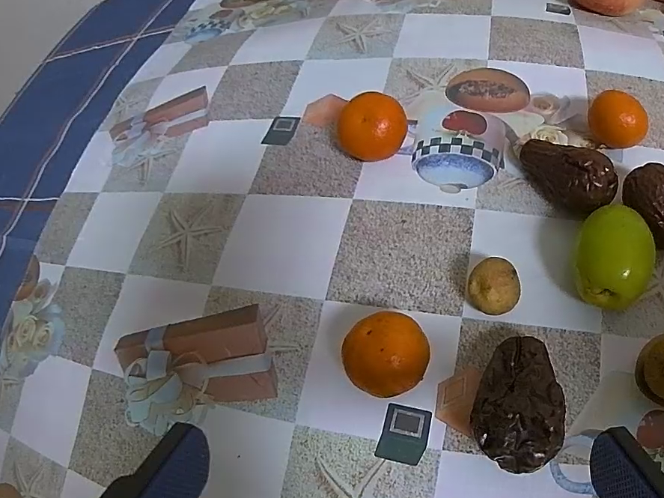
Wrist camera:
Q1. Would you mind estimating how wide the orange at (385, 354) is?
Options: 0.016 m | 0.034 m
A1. 0.034 m

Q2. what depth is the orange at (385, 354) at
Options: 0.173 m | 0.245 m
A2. 0.173 m

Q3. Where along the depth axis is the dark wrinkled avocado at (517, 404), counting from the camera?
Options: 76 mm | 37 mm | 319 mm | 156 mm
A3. 156 mm

